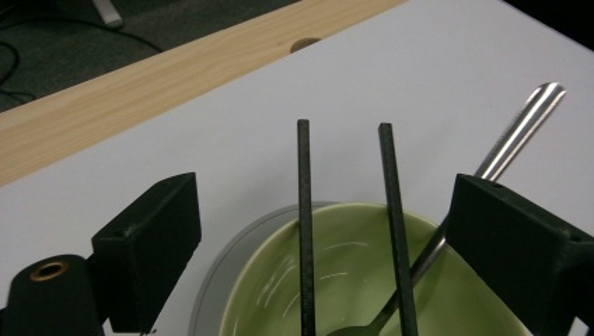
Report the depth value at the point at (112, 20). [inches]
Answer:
About 48.6 inches
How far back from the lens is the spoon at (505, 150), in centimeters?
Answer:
About 12.6 centimeters
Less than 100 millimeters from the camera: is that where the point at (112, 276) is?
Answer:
Yes
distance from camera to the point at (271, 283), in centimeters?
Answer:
About 14.7 centimeters
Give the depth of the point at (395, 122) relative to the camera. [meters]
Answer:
About 0.259 meters
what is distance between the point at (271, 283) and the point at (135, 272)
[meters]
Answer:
About 0.094 meters
